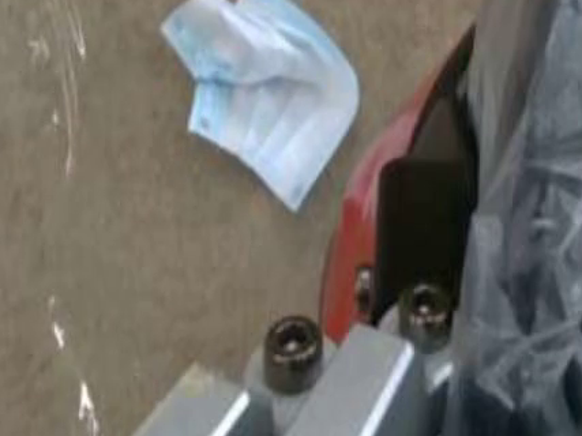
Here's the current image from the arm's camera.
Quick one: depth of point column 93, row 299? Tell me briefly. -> The z-distance from the camera to point column 93, row 299 is 416 millimeters.
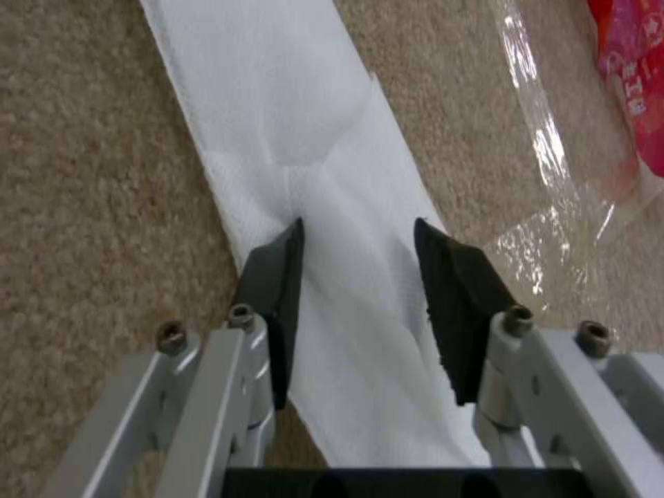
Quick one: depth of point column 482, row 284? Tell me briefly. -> The z-distance from the camera to point column 482, row 284 is 96 millimeters.
